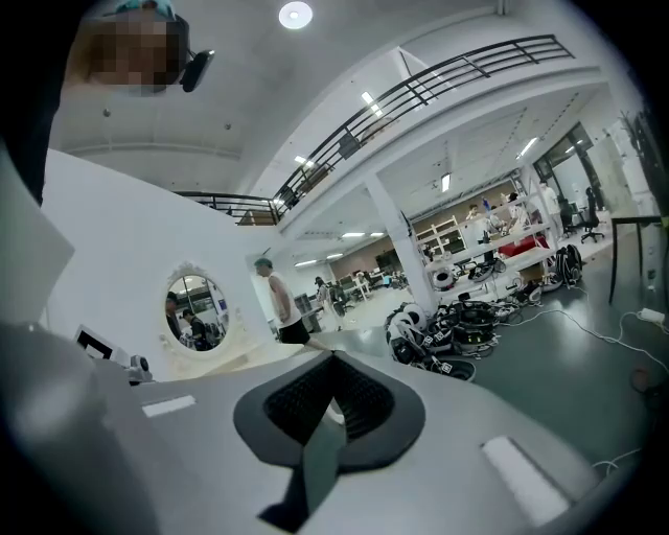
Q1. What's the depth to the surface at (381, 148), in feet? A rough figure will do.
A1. From where the picture was taken, the surface at (381, 148) is about 6 ft away.

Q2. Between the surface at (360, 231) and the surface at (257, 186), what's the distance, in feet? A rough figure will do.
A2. The estimated distance from the surface at (257, 186) to the surface at (360, 231) is 12 ft.

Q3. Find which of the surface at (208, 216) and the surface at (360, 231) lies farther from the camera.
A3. Between the surface at (208, 216) and the surface at (360, 231), the one lying at greater depth is the surface at (360, 231).

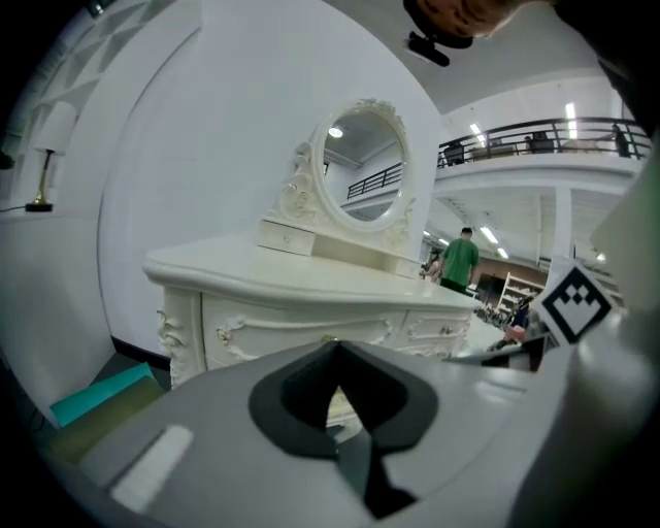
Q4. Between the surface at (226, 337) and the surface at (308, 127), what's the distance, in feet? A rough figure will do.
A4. The estimated distance from the surface at (308, 127) to the surface at (226, 337) is 2 ft.

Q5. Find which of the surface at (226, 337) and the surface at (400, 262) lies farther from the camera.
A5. Between the surface at (226, 337) and the surface at (400, 262), the one lying at greater depth is the surface at (400, 262).

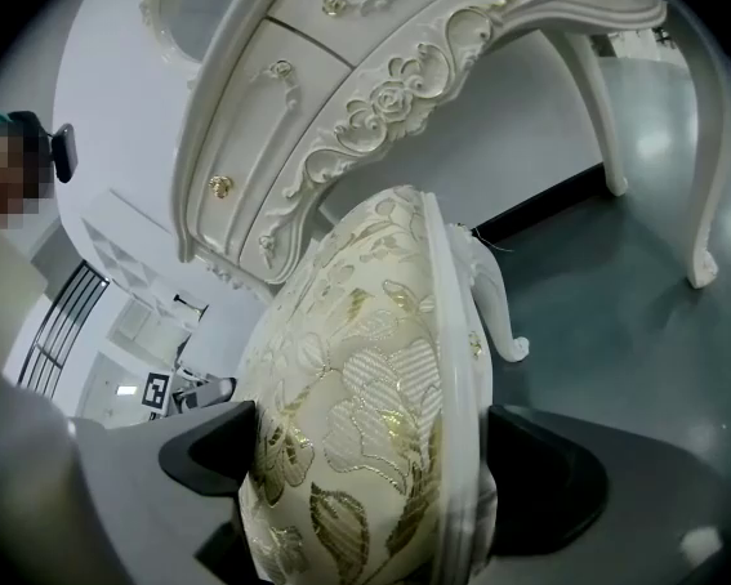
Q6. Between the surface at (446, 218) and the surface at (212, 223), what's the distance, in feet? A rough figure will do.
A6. The estimated distance from the surface at (212, 223) to the surface at (446, 218) is 2 ft.

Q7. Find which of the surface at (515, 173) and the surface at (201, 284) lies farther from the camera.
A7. Between the surface at (515, 173) and the surface at (201, 284), the one lying at greater depth is the surface at (201, 284).

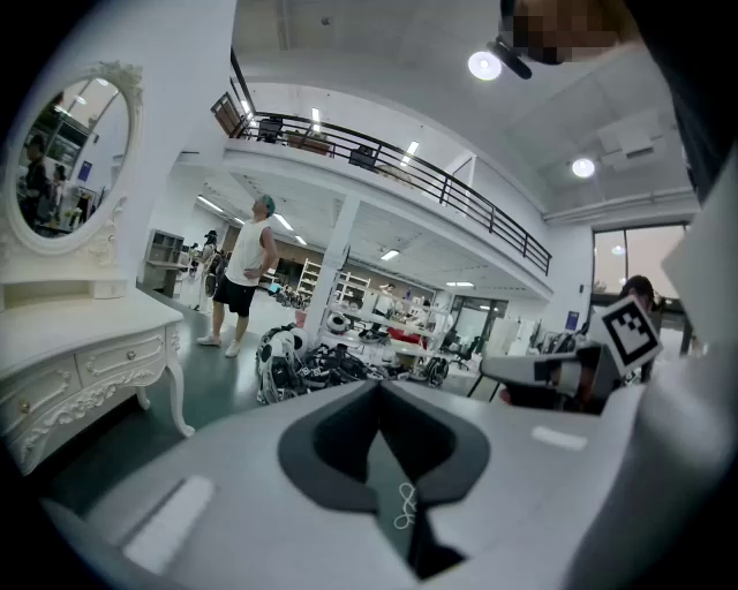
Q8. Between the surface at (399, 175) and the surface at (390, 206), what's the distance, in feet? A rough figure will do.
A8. The estimated distance from the surface at (390, 206) to the surface at (399, 175) is 3 ft.

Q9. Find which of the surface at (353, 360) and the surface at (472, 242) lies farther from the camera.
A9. Between the surface at (353, 360) and the surface at (472, 242), the one lying at greater depth is the surface at (472, 242).

